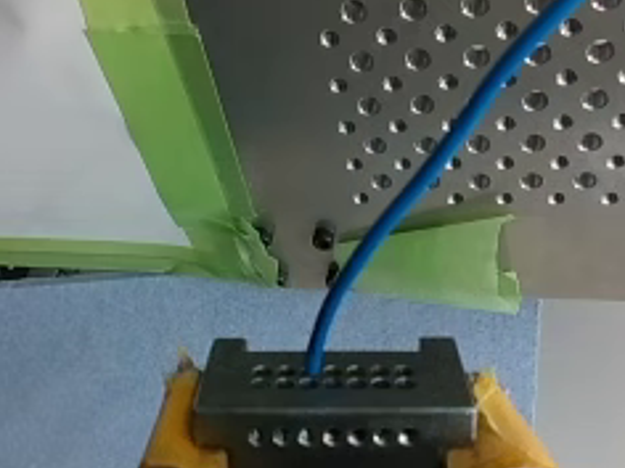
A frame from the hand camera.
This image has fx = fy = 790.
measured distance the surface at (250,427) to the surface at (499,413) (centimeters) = 3.8
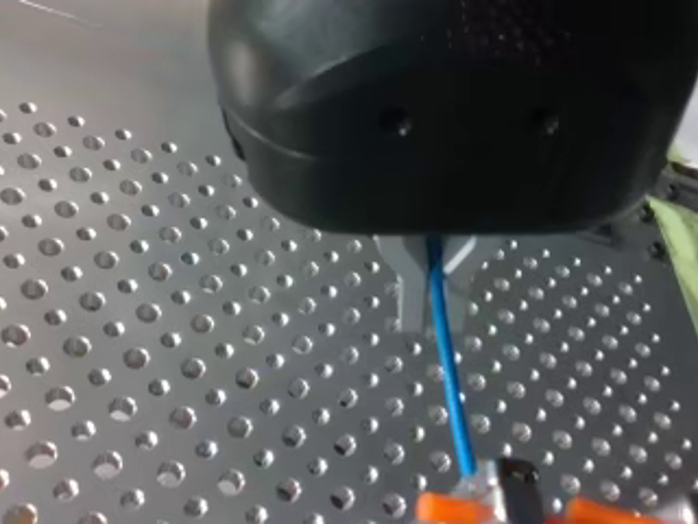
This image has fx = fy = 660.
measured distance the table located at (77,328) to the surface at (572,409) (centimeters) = 21.1
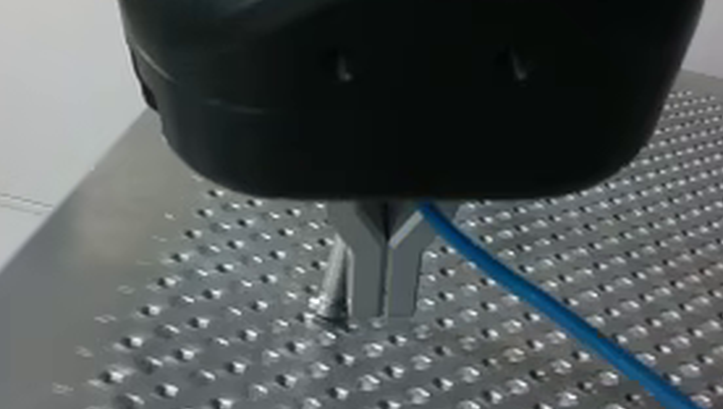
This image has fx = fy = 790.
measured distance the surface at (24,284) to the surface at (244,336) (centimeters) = 8.9
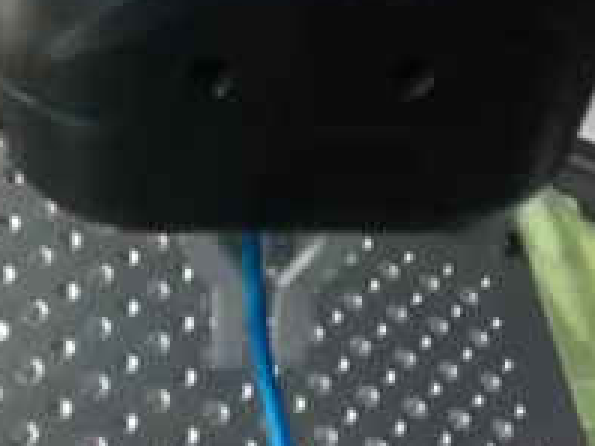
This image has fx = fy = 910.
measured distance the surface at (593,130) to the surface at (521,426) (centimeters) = 23.7
